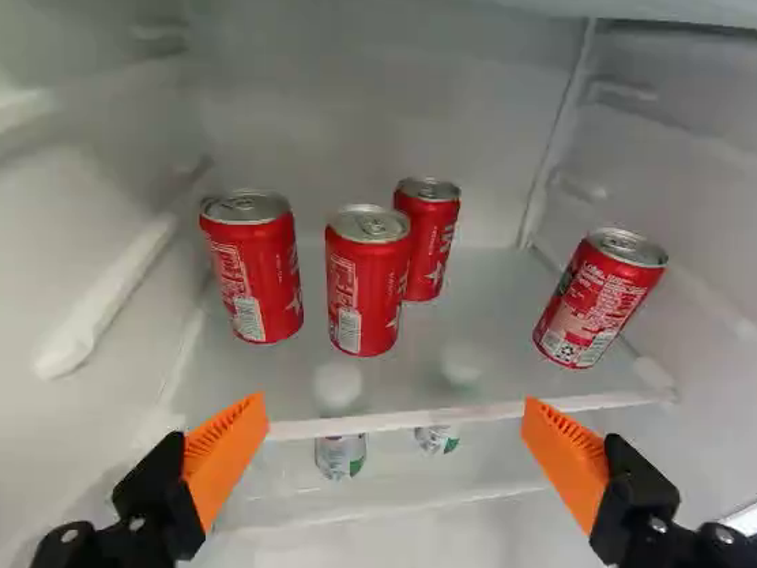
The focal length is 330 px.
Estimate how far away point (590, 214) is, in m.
0.341
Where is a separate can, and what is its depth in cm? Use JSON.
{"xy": [368, 243], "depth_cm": 19.3}
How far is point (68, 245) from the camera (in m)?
0.146
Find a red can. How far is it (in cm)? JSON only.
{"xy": [613, 269], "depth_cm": 21.5}
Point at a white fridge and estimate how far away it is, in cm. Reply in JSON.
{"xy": [580, 112], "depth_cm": 34.2}
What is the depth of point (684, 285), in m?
0.252
